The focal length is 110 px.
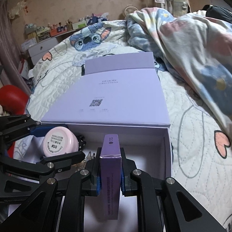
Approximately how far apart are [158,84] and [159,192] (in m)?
0.189

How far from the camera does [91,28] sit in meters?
0.462

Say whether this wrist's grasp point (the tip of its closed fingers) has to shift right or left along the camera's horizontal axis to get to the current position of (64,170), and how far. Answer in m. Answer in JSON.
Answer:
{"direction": "left", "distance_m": 0.051}

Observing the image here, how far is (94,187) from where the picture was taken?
6.3cm

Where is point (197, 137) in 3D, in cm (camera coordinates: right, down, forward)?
(14.8, 3.5, 15.6)

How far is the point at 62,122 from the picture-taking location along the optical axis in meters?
0.165

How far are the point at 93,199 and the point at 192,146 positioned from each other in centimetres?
17.7

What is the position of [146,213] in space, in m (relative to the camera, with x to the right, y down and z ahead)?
(0.017, 0.050, 0.038)

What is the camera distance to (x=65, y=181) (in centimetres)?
6.6

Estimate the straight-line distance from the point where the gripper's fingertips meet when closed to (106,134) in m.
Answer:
0.037

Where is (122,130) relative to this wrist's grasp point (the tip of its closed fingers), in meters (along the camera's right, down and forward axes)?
(0.014, -0.024, 0.018)

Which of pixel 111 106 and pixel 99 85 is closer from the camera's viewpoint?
pixel 111 106

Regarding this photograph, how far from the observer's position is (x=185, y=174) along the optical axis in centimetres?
12.3

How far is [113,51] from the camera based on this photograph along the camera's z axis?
414 millimetres

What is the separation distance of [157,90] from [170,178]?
0.495 ft

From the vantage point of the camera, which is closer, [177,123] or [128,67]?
[177,123]

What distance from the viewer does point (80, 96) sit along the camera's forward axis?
21.4 cm

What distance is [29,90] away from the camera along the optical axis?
106.3 cm

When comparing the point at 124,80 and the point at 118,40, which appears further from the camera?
the point at 118,40

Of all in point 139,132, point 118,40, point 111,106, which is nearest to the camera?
point 139,132

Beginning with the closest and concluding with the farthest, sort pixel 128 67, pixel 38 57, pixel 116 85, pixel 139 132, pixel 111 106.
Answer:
1. pixel 139 132
2. pixel 111 106
3. pixel 116 85
4. pixel 128 67
5. pixel 38 57

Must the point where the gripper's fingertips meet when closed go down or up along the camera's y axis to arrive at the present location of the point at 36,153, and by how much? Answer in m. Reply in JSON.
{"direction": "down", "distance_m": 0.026}

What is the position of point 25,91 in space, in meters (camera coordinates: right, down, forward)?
(-1.102, -0.321, 0.994)

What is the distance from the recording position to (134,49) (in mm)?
428

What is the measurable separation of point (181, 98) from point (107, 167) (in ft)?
0.775

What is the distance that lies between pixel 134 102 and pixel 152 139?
0.196 feet

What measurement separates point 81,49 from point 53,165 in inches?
24.06
